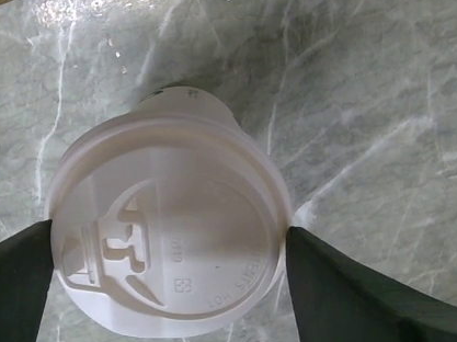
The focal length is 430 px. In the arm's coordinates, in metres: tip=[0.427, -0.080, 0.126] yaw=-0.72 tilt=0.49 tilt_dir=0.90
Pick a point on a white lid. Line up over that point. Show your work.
White lid: at (169, 206)
Spot straight below the gripper: (171, 232)
Gap right in the image ≈ -0.001 m
Gap up in the image ≈ 0.013 m
Image right, in the arm's axes = (cos(yaw), sin(yaw)) = (cos(-0.72), sin(-0.72)) = (0.752, -0.659)
Image up, in the arm's axes = (-sin(yaw), cos(yaw)) = (0.659, 0.752)
Move = gap right * image right + gap up * image up = -0.001 * (0.752, -0.659) + 0.013 * (0.659, 0.752) = (0.008, 0.010) m
Goal = tip + move = (0.427, -0.080) + (0.008, 0.010) = (0.435, -0.070) m
Length of the move = sqrt(0.008^2 + 0.010^2) = 0.013 m
Already lined up (within 0.02 m)? 0.013 < 0.02, so yes
